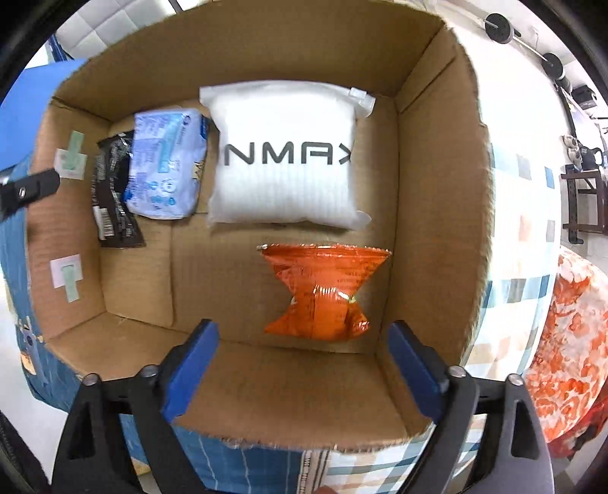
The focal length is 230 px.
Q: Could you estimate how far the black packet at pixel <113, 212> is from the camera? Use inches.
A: Maybe 6.5 in.
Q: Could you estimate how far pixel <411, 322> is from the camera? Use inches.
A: Maybe 5.4 in.
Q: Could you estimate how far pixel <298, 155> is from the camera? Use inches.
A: Maybe 4.6 in.
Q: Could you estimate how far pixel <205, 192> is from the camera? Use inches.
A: Maybe 7.1 in.
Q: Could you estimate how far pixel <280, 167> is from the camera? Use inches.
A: Maybe 4.7 in.
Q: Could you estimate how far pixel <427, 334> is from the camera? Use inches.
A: Maybe 4.5 in.
